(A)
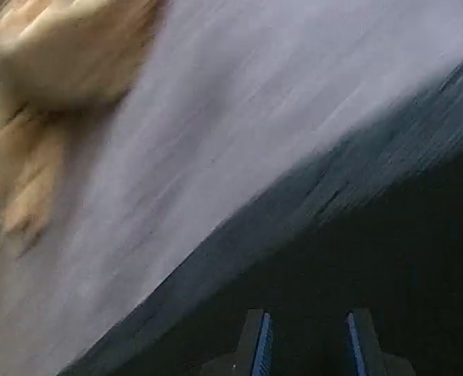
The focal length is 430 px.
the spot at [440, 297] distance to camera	144 mm
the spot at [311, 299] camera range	191 mm
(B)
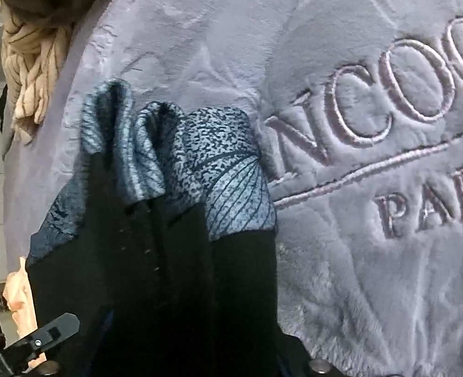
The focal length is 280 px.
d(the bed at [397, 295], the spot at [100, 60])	267 mm
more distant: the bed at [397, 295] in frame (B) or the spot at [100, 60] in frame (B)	The spot at [100, 60] in frame (B)
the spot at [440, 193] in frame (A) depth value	157 mm
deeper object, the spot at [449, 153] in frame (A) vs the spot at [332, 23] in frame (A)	The spot at [332, 23] in frame (A)
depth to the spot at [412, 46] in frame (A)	179 mm
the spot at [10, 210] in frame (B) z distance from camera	690 mm
